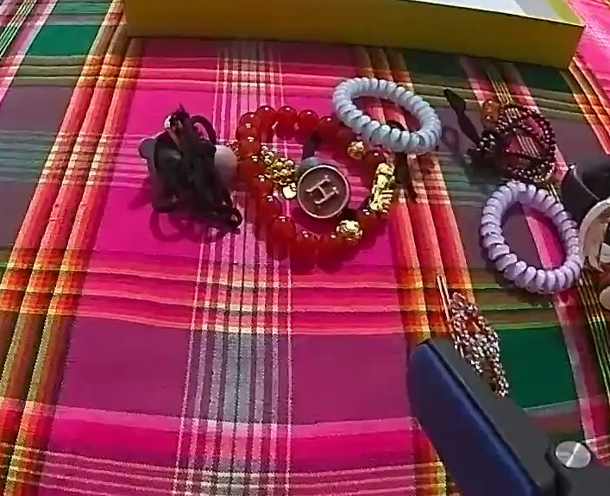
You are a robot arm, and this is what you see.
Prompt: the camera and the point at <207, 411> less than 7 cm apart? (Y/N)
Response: N

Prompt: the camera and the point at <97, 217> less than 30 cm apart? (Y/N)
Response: Y

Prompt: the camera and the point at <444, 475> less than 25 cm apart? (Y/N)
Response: Y

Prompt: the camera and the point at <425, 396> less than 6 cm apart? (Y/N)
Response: N

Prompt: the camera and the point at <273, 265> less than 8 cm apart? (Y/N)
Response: N

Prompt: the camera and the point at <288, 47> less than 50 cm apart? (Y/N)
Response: Y

